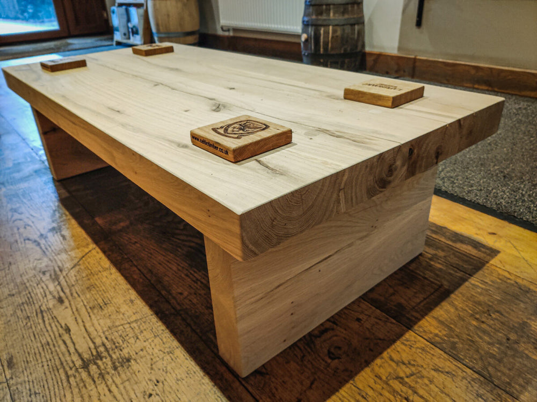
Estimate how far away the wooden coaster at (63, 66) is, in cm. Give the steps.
Edge pixels: (41, 67), (86, 61)
Real span ≈ 14.3 cm
Span in the image = √((86 - 41)² + (67 - 61)²) = 45 px
Focal length ≈ 410 px
Depth = focal length · real span / span in the image = 410 · 14.3 / 45 = 130.3 cm
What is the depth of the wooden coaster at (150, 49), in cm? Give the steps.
Edge pixels: (132, 52), (173, 46)
Real span ≈ 15.3 cm
Span in the image = √((173 - 132)² + (52 - 46)²) = 41 px
Depth = focal length · real span / span in the image = 410 · 15.3 / 41 = 153.0 cm
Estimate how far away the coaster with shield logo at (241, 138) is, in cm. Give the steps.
Edge pixels: (190, 132), (292, 137)
Real span ≈ 15.6 cm
Span in the image = √((292 - 190)² + (137 - 132)²) = 102 px
Depth = focal length · real span / span in the image = 410 · 15.6 / 102 = 62.7 cm
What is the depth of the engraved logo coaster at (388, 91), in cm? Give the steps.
Edge pixels: (346, 87), (421, 97)
Real span ≈ 15.4 cm
Span in the image = √((421 - 346)² + (97 - 87)²) = 76 px
Depth = focal length · real span / span in the image = 410 · 15.4 / 76 = 83.1 cm
